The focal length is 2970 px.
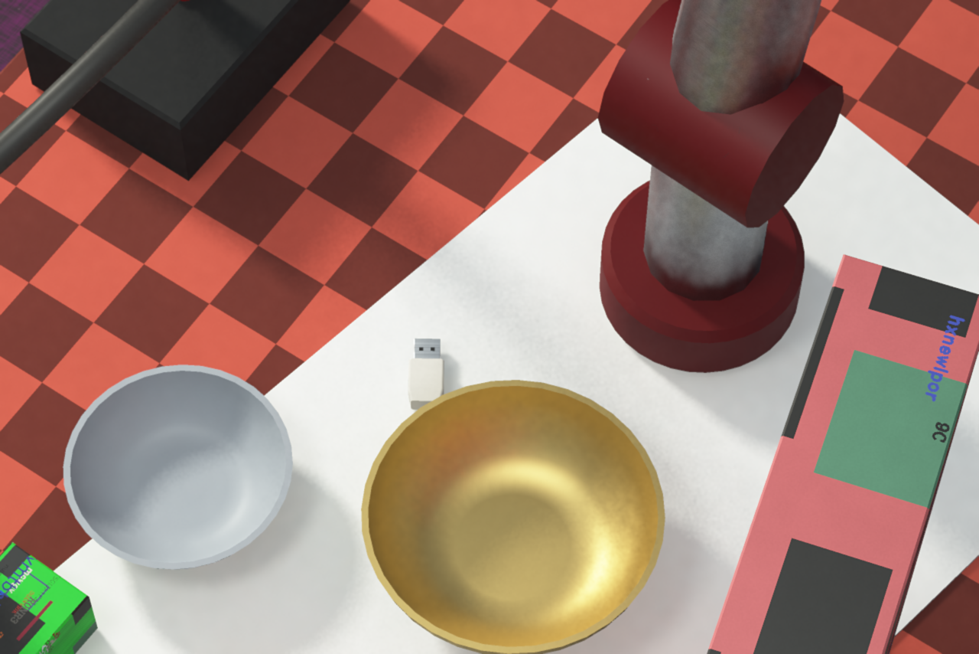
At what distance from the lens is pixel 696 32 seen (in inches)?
46.50

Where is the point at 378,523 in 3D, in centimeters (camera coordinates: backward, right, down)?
(-127.8, -4.8, 8.4)

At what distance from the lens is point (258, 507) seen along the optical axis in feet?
4.259

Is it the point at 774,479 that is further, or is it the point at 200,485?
the point at 200,485

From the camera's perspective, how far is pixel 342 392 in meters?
1.339

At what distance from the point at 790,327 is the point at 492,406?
0.489ft

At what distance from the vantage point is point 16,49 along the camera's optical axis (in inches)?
99.32

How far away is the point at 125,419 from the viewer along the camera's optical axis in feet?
4.321

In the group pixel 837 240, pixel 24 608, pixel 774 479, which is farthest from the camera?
pixel 837 240

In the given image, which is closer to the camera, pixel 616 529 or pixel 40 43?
pixel 616 529

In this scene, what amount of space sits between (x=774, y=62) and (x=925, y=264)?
225mm

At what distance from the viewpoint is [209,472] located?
1.315 metres

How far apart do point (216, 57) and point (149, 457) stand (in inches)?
7.60

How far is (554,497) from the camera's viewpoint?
1309mm

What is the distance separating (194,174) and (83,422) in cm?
15.3

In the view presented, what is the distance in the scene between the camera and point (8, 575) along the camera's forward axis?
4.123 ft

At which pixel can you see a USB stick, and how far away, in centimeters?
[425, 373], 133.3 centimeters

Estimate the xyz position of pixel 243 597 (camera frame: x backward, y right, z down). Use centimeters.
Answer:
(-128.9, -10.7, 11.7)
